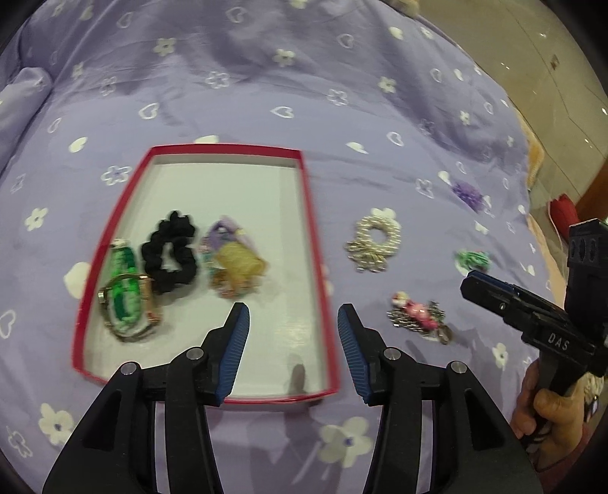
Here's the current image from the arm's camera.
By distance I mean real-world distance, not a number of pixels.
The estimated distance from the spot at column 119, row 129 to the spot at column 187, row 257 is 29.6 cm.
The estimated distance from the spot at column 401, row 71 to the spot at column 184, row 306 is 61.5 cm.
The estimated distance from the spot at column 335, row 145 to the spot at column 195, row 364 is 36.7 cm.
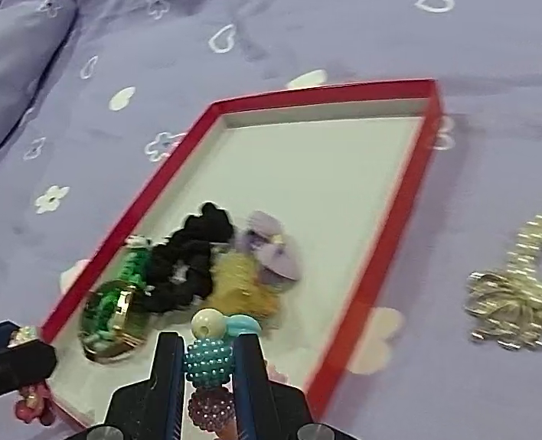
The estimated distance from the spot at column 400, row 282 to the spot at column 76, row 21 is 71.0 cm.
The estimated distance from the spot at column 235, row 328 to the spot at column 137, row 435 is 5.2 cm.
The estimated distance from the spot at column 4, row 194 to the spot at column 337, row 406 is 50.0 cm.
